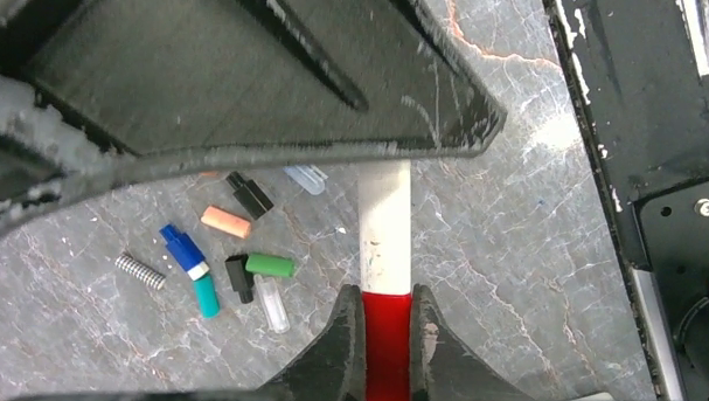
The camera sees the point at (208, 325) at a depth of three hundred eighty millimetres.
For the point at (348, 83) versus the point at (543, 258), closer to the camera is the point at (348, 83).
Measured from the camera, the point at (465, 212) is three hundred seventeen millimetres away.
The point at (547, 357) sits three hundred thirty-three millimetres from the camera.
